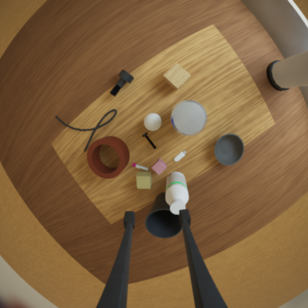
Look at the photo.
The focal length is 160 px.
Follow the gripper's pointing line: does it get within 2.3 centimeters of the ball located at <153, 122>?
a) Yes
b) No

b

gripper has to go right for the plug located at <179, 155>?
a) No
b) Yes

b

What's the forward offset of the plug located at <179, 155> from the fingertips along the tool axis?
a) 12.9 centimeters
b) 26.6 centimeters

b

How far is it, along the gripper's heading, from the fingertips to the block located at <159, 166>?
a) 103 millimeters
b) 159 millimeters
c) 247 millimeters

c

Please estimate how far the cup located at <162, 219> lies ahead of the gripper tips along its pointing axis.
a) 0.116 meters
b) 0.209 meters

b

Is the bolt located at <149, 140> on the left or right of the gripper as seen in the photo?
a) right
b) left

b

